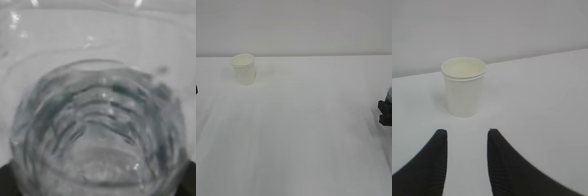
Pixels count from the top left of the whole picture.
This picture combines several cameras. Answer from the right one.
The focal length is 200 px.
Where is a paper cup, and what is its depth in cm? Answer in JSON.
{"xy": [463, 87], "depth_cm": 30.5}
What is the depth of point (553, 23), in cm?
55.0
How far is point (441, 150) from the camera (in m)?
0.097
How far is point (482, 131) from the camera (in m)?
0.318
